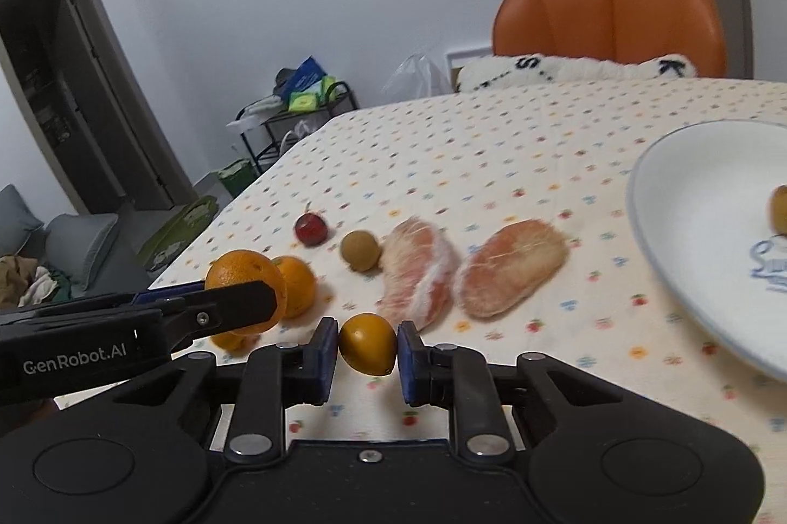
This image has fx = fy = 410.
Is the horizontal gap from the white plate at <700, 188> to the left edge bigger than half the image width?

Yes

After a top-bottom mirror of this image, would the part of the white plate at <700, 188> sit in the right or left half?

Right

